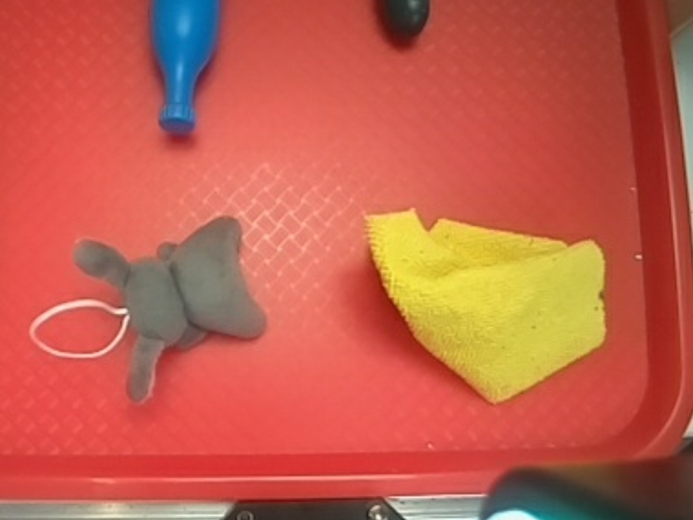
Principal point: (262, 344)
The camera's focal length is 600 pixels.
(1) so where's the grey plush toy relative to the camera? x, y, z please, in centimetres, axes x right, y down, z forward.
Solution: (-3.8, -2.1, 25.9)
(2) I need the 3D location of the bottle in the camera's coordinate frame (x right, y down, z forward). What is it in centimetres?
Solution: (-3.5, -15.7, 27.2)
